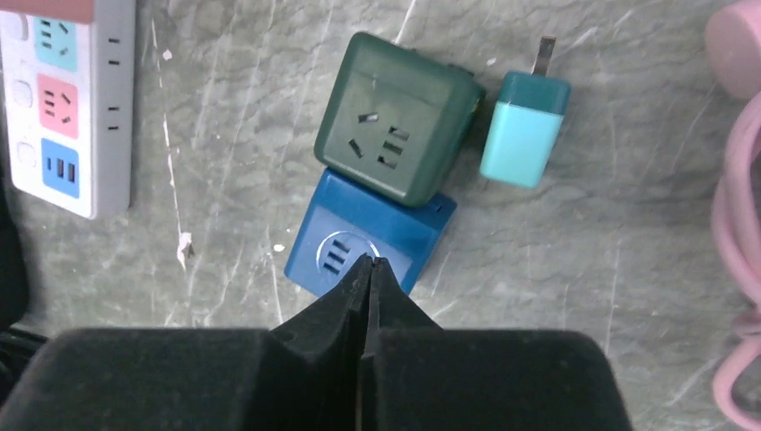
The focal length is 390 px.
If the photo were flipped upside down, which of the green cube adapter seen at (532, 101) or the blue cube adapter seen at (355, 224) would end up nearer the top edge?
The blue cube adapter
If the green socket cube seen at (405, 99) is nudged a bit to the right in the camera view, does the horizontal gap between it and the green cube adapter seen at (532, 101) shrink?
Yes
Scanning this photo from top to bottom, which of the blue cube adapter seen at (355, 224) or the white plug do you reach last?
The blue cube adapter
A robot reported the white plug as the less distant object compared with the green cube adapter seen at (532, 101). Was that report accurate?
No
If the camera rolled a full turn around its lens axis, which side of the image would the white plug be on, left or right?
Left
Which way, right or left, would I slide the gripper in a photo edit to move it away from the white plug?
Right
